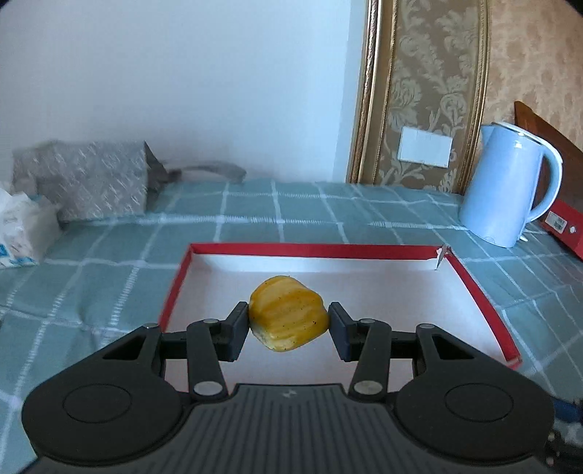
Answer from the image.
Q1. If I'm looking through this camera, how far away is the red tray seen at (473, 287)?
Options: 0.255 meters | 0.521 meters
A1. 0.255 meters

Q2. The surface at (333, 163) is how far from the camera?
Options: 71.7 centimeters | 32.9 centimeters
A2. 71.7 centimeters

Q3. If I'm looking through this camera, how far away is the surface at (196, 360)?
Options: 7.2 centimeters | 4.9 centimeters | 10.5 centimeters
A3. 7.2 centimeters

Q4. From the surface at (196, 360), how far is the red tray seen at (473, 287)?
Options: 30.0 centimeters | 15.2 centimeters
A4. 30.0 centimeters

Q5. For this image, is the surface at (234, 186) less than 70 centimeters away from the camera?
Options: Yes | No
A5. Yes

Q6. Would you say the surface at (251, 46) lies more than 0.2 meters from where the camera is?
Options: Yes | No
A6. Yes

